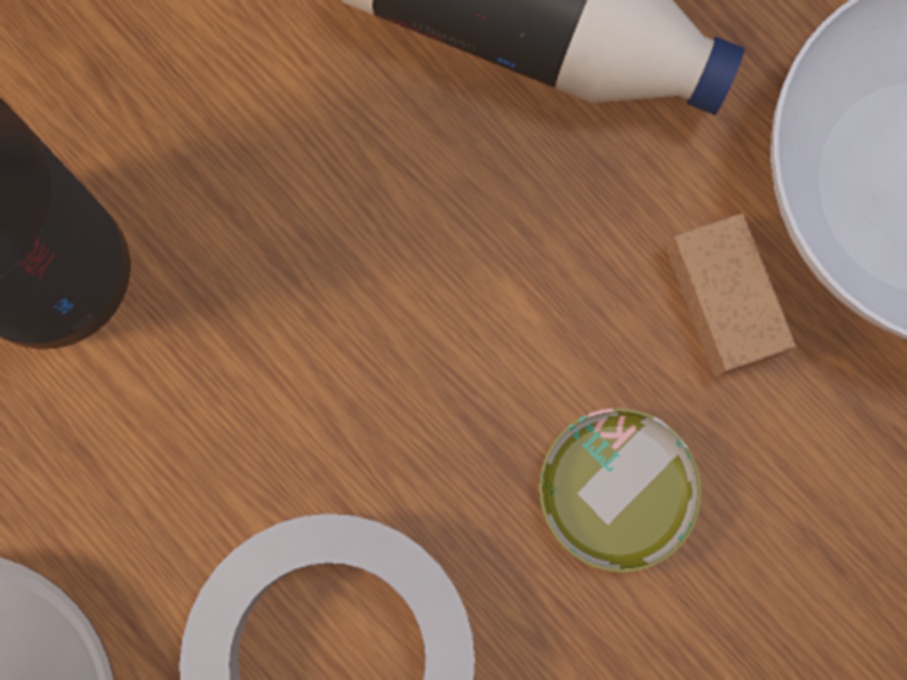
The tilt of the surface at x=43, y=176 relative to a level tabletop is 90°.
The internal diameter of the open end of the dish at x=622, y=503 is 2.5 inches.
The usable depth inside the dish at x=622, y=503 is 0.3 inches.
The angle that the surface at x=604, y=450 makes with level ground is 0°.
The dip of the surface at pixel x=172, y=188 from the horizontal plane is 0°.
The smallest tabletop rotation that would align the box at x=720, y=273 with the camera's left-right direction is 71°.
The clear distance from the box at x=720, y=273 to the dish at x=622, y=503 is 1.2 inches.
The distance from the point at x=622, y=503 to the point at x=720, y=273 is 4.1 inches.
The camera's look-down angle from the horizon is 80°.
